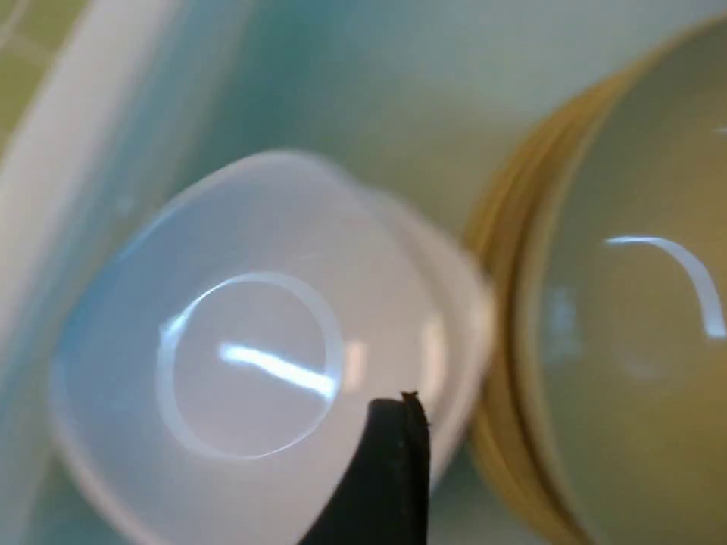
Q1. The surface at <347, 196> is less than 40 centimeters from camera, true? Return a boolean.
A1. True

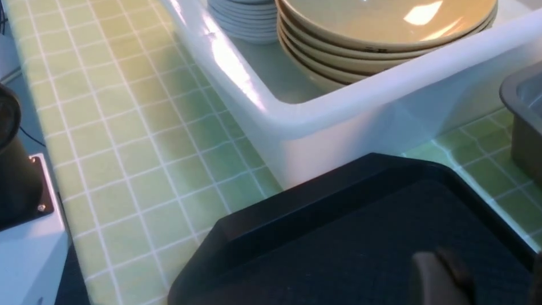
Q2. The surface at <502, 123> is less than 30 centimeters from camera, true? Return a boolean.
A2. False

